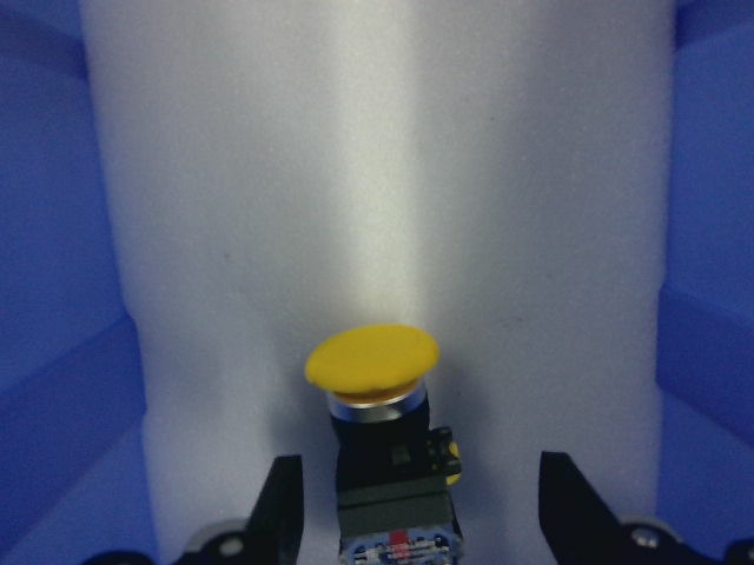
1. For the yellow button @ (370, 359), give the up-or-down offset from the gripper's boresight in the wrist image.
3.4 cm up
2. Which direction and how far sideways to align the fingertips with the yellow button @ (370, 359)?
1.4 cm to the left
3. Give me the range from the camera to the yellow button @ (370, 359).
16.3 cm
